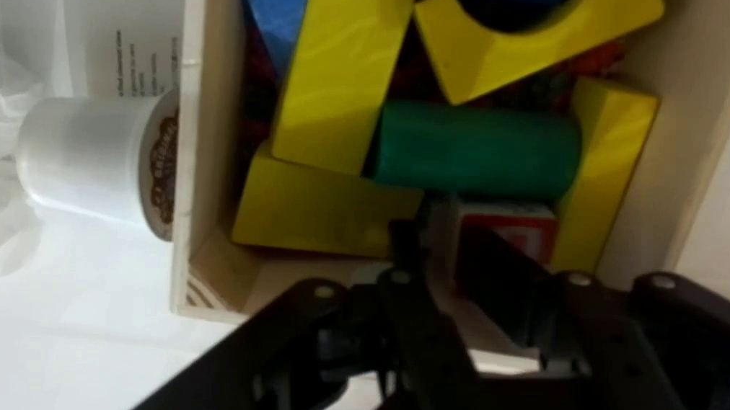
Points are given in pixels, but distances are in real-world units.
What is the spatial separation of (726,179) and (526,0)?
0.392 feet

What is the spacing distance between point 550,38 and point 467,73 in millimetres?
24

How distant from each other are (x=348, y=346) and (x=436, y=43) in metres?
0.080

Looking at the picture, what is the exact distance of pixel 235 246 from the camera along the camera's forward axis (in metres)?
0.164

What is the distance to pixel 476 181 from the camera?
15.2 centimetres

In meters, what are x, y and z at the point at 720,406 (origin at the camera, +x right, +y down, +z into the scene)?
(0.068, 0.039, 0.105)

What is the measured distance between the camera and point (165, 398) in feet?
0.281

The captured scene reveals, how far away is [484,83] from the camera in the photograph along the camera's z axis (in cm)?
14.4

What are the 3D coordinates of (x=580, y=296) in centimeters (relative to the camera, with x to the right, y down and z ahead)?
(4.6, 2.0, 11.6)

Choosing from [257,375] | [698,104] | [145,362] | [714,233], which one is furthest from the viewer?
[145,362]

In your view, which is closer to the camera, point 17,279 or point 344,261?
point 344,261

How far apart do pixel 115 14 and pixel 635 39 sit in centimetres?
17.5

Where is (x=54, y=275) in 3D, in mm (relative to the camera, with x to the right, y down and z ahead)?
(-132, 30, 220)

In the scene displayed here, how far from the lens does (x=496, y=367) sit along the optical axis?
146mm

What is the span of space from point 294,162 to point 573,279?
0.081 m

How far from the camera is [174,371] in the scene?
23.4 cm

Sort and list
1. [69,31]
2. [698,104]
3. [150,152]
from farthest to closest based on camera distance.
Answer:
[69,31] → [150,152] → [698,104]

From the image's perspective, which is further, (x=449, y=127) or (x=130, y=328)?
(x=130, y=328)

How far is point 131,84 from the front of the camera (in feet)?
0.643

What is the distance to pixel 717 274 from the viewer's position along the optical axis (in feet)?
0.710

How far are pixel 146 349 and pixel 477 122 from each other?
0.575 ft

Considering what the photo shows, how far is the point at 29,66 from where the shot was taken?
0.195 m

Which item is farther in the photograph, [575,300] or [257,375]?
[575,300]
